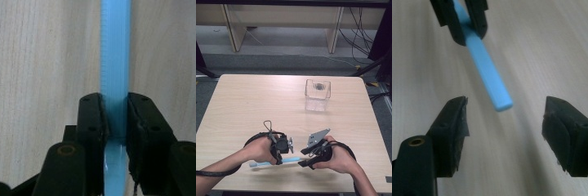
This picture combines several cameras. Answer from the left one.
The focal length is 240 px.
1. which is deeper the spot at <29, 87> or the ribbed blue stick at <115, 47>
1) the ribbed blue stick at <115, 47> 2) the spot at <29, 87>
2)
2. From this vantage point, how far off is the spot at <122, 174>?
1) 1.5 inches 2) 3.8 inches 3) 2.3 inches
2)
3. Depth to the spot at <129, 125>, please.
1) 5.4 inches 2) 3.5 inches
2)
